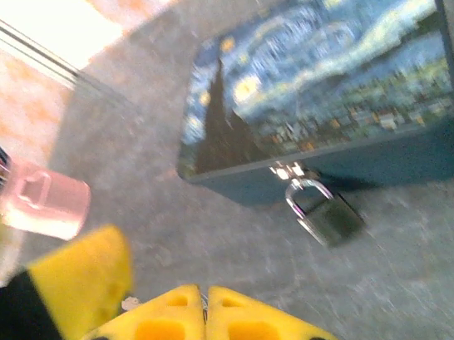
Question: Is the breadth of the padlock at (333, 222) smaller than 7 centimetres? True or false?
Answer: True.

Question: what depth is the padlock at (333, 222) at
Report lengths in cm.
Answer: 21.0 centimetres.

